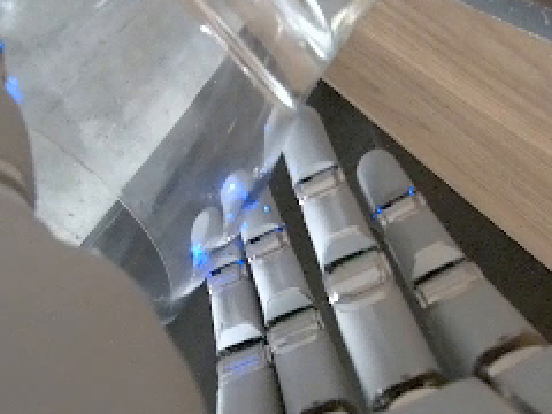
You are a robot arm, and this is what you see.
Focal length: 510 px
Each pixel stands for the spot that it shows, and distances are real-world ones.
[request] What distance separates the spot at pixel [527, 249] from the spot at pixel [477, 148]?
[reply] Approx. 0.113 metres.
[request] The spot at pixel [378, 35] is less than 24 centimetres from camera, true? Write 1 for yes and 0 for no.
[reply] 0
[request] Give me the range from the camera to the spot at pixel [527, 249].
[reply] Approx. 0.471 metres.
